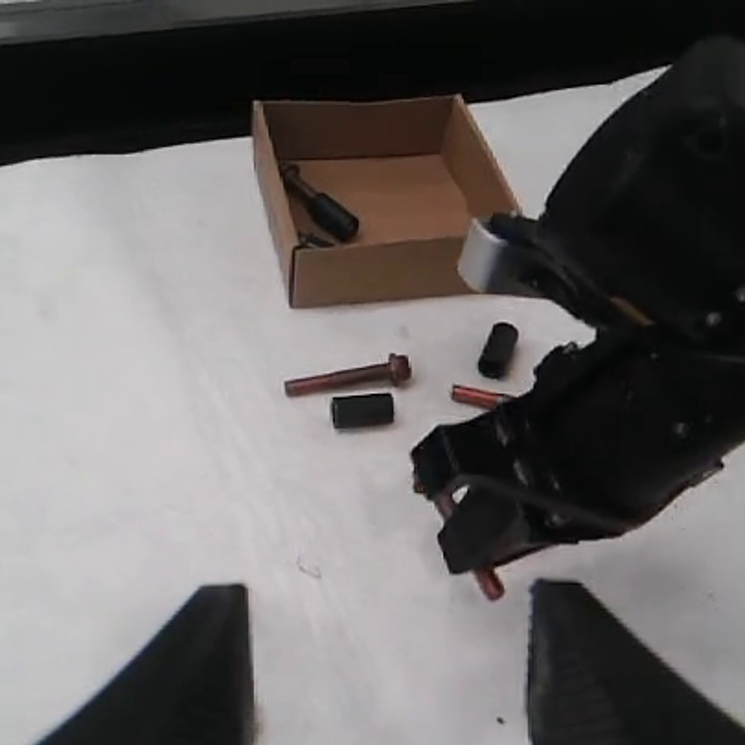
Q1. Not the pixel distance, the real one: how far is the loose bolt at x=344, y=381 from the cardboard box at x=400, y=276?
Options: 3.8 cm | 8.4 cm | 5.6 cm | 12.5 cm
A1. 8.4 cm

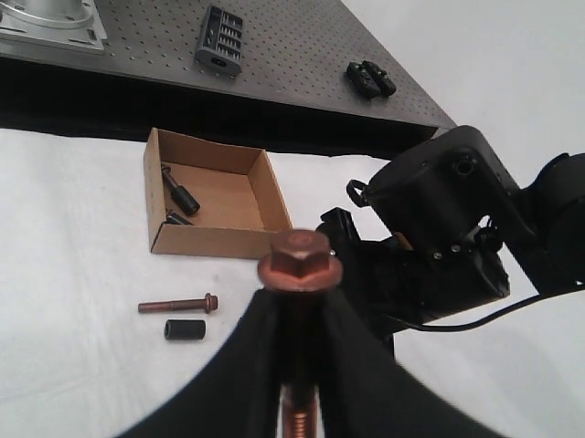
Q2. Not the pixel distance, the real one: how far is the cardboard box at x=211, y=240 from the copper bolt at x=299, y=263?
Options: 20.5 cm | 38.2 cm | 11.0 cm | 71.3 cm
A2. 38.2 cm

